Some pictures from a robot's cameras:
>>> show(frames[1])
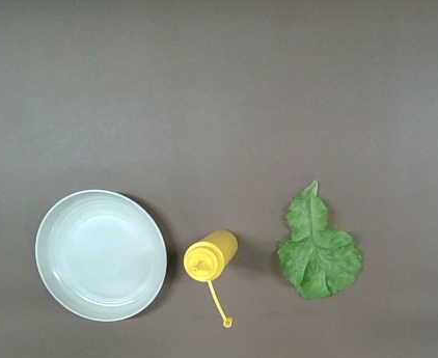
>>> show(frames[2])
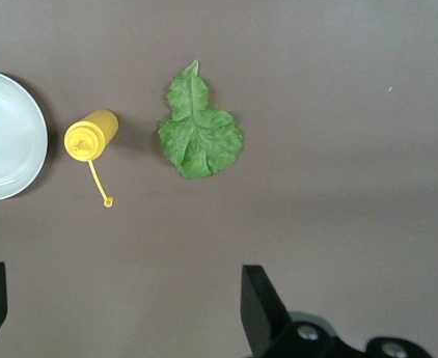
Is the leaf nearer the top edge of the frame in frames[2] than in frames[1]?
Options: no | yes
yes
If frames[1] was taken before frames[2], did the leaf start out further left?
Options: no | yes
no
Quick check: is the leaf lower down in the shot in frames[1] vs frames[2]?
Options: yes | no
yes
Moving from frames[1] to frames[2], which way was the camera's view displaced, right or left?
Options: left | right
right
